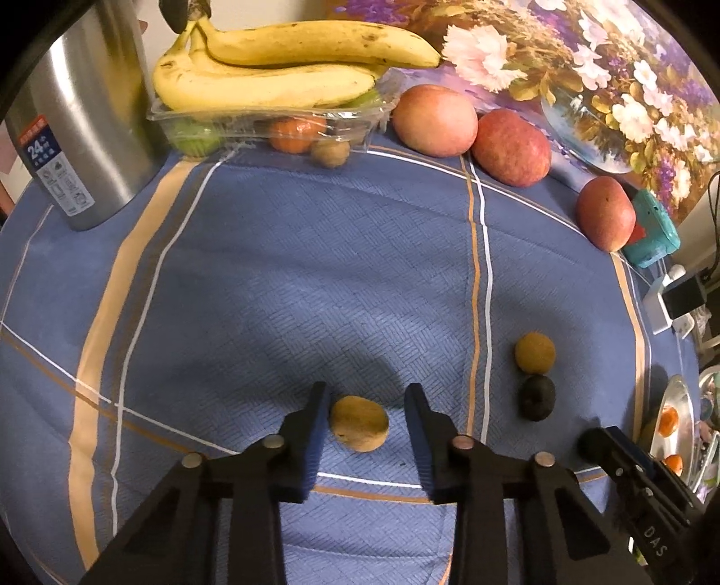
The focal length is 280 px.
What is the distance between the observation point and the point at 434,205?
0.584ft

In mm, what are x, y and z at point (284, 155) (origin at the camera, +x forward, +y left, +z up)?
(173, 59, 119)

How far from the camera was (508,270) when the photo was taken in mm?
170

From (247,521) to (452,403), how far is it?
0.377 ft

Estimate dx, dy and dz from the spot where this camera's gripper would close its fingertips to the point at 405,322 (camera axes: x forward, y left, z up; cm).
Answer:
(1.4, -2.2, 3.1)

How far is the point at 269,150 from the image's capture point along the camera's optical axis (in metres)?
0.17

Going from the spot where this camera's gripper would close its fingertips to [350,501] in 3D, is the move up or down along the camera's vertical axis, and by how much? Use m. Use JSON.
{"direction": "down", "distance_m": 0.053}

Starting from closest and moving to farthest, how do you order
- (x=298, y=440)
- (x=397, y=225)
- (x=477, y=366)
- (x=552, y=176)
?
(x=298, y=440) → (x=477, y=366) → (x=397, y=225) → (x=552, y=176)

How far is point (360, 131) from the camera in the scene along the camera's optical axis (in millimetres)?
153

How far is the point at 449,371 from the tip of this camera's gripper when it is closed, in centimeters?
4.7

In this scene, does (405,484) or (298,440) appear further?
(405,484)

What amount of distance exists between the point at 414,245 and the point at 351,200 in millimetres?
50

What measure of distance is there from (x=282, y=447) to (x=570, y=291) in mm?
224

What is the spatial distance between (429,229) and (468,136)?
0.10 metres

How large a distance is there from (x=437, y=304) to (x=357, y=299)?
4.5cm

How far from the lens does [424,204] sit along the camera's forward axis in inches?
6.96

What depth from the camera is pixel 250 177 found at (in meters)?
0.16

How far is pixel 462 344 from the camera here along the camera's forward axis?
146 millimetres

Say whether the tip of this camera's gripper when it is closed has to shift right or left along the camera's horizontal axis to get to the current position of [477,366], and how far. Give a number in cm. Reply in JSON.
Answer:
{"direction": "right", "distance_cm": 6.4}

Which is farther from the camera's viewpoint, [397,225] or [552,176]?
[552,176]

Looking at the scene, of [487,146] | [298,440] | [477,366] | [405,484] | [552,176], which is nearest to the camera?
[298,440]

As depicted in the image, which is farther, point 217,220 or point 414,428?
point 217,220

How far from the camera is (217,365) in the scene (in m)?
0.12

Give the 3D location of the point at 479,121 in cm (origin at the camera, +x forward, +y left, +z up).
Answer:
(18.3, -10.2, 17.2)

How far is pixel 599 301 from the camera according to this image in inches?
7.14

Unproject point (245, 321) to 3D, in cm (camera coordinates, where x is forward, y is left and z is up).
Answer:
(13.1, 6.0, -0.2)

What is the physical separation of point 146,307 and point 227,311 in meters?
0.06
